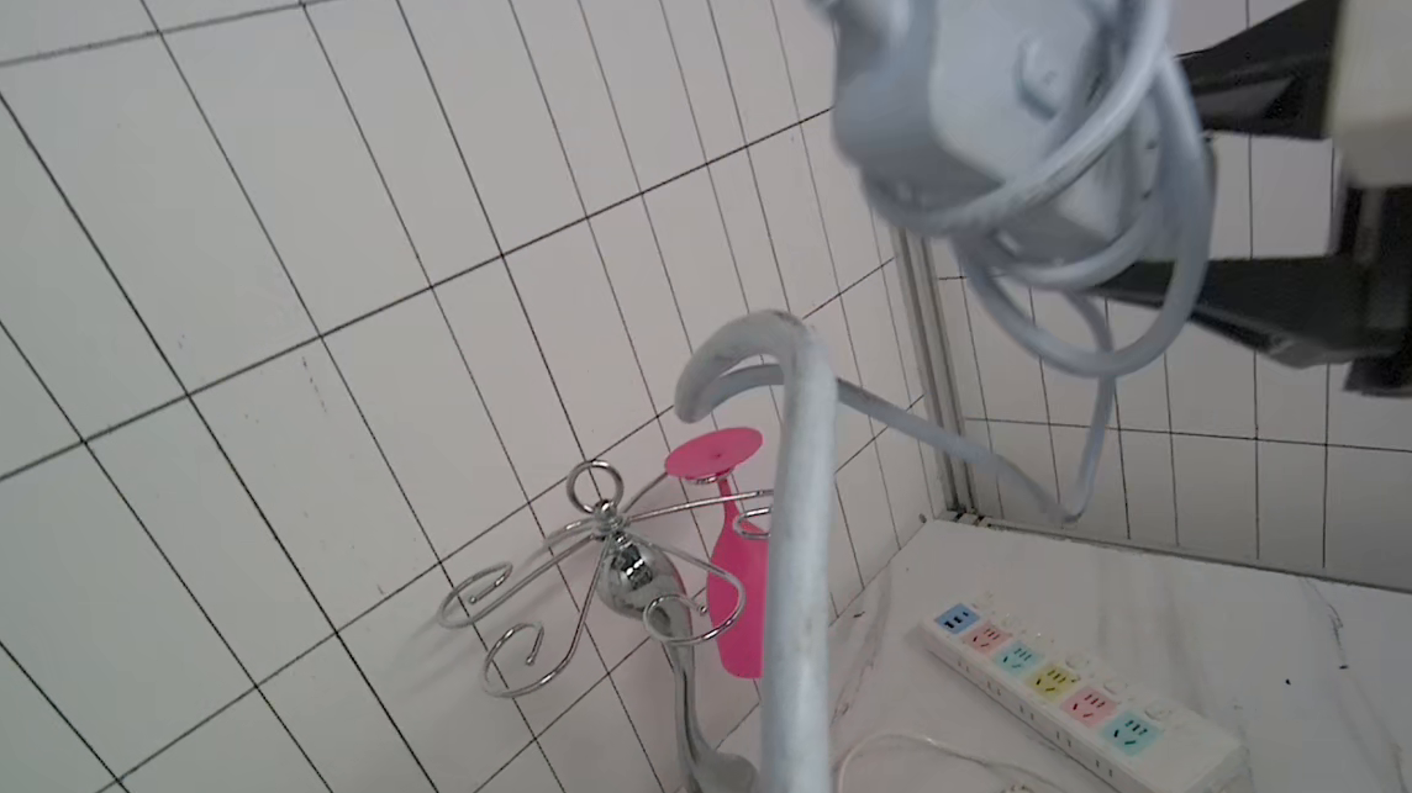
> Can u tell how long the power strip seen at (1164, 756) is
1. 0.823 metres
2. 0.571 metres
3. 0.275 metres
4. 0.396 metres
3
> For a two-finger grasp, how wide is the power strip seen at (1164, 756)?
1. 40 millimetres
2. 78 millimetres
2
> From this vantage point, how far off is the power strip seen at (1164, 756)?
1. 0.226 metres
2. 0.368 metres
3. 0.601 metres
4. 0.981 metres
3
